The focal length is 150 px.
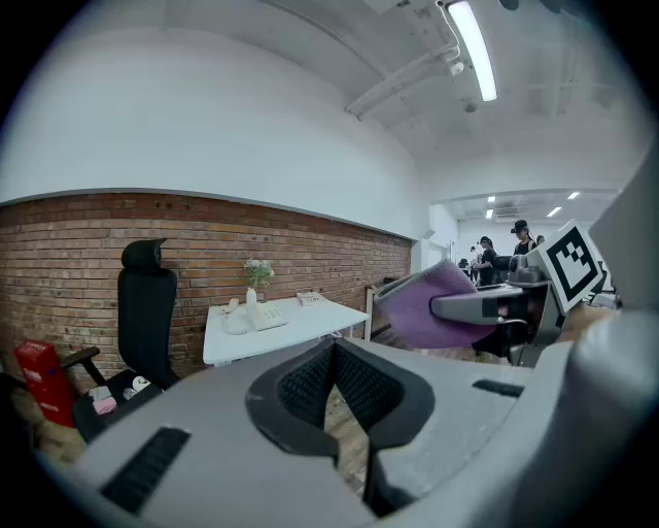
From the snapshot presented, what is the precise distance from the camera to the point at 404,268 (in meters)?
2.504

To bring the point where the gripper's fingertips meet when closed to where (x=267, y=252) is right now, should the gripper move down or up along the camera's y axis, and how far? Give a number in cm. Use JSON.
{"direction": "up", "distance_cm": 13.1}

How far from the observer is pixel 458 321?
144 mm

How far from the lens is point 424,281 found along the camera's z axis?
0.564 ft

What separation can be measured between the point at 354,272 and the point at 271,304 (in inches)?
41.71

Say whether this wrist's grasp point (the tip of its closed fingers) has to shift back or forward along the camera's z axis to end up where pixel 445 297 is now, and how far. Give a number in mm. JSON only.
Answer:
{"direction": "forward", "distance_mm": 41}

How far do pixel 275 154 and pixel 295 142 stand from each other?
217 mm

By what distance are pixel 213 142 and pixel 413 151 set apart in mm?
3221

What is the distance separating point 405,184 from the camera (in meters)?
2.200

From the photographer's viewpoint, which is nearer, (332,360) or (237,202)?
(332,360)

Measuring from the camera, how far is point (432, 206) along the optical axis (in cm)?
256.9

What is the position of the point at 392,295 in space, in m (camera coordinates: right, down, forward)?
(0.086, 0.045, 0.205)

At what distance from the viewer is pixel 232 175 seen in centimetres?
77.0

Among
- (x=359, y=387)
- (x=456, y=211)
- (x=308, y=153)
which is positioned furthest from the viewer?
(x=456, y=211)

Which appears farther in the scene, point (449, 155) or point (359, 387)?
point (449, 155)

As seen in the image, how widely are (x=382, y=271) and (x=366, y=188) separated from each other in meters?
1.093

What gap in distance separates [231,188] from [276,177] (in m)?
0.311

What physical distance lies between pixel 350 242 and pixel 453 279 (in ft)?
4.917

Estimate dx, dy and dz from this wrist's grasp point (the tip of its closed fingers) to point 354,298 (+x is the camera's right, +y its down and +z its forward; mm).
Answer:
(258, 344, 1582)

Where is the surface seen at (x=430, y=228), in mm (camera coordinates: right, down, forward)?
(1763, -607, 2438)

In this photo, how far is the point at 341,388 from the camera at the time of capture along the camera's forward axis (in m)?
0.091

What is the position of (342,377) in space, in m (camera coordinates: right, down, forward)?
(0.008, 0.077, 0.091)

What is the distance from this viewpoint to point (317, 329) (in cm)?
67.5

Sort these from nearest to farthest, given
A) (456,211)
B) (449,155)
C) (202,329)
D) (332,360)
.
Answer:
1. (332,360)
2. (202,329)
3. (449,155)
4. (456,211)

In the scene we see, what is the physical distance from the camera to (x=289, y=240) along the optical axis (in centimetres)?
118.8

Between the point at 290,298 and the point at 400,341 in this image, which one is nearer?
the point at 290,298

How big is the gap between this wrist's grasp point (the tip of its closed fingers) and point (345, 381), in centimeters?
3.3
